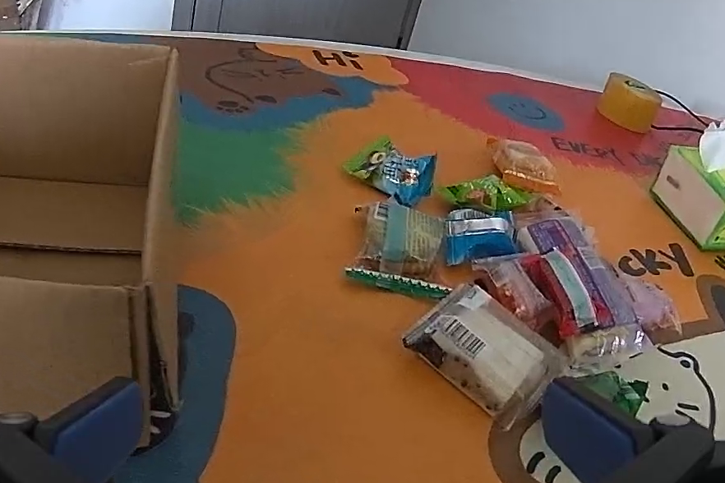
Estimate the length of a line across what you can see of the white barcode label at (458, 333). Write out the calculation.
Physical size ≈ 2.5 cm
Endpoints: (444, 319), (479, 354)
Size in pixels = √((479 - 444)² + (354 - 319)²) = 49 px
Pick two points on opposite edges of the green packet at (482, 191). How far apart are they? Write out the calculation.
Physical size ≈ 6.5 cm
Endpoints: (446, 186), (531, 199)
Size in pixels = √((531 - 446)² + (199 - 186)²) = 86 px
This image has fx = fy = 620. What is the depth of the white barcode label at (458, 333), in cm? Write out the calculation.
Distance = focal length × physical size / size in pixels = 620 × 2.5 / 49 = 31.6 cm
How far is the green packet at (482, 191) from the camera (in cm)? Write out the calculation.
Distance = focal length × physical size / size in pixels = 620 × 6.5 / 86 = 46.9 cm
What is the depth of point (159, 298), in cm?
20.5
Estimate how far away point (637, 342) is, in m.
0.34
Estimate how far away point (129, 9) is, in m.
1.84
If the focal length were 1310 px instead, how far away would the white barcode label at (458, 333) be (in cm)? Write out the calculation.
Distance = focal length × physical size / size in pixels = 1310 × 2.5 / 49 = 66.8 cm
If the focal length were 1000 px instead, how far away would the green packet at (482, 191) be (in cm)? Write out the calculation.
Distance = focal length × physical size / size in pixels = 1000 × 6.5 / 86 = 75.6 cm
